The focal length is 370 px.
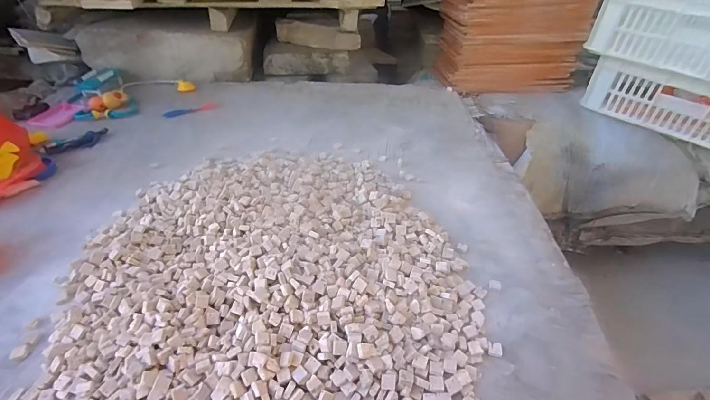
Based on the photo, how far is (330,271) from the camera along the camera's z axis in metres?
0.499

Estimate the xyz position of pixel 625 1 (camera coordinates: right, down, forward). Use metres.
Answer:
(0.600, -0.441, 0.821)

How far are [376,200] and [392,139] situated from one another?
0.902ft

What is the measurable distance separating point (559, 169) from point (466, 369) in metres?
0.738

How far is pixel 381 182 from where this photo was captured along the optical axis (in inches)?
27.78

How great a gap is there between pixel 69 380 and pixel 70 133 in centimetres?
63.7

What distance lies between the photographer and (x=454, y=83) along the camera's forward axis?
108.4cm

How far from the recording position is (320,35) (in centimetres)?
121.7

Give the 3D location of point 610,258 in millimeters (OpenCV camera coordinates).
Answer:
(830, 189, 1202)

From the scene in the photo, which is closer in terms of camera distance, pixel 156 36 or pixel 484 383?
pixel 484 383

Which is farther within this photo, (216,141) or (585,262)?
(585,262)

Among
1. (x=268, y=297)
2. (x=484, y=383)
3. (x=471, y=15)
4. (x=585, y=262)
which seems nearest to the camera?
(x=484, y=383)

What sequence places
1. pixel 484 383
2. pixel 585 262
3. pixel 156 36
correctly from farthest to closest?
pixel 585 262 → pixel 156 36 → pixel 484 383

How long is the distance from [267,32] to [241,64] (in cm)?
22.1

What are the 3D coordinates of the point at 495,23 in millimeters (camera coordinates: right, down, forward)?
(370, -462, 973)

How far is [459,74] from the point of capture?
1.066 meters

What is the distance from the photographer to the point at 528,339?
1.502ft

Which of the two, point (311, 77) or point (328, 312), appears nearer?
point (328, 312)

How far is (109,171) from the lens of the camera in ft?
2.493

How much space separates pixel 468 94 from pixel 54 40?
3.854 feet

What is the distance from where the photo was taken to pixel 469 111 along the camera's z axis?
98.8 cm

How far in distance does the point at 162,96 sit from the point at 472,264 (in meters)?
0.919

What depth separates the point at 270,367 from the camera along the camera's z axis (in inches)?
16.40
